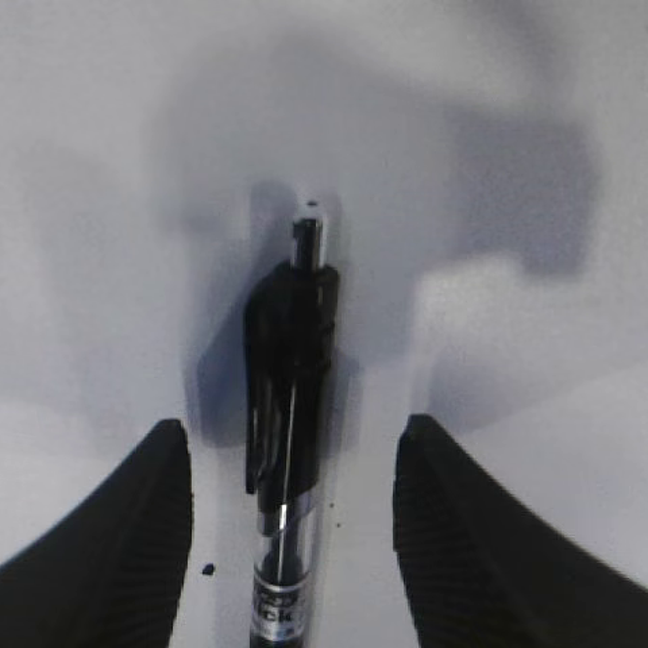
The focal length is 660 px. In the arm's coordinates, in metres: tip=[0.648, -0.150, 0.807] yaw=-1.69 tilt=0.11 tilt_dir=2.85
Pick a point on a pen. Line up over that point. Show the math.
Pen: pixel (289, 313)
Going straight down, the gripper lands at: (290, 437)
Offset right in the image ~ 0.000 m
Offset up in the image ~ 0.026 m
Image right, in the arm's axes = (cos(yaw), sin(yaw)) = (cos(-1.69), sin(-1.69)) = (-0.119, -0.993)
Image up, in the arm's axes = (-sin(yaw), cos(yaw)) = (0.993, -0.119)
Move = offset right * image right + offset up * image up = 0.000 * (-0.119, -0.993) + 0.026 * (0.993, -0.119) = (0.026, -0.003) m
New position = tip + move = (0.648, -0.150) + (0.026, -0.003) = (0.674, -0.153) m
Distance to move = sqrt(0.026**2 + (-0.003)**2) = 0.026 m
Already lined up (within 0.02 m)? 0.026 >= 0.02, so no
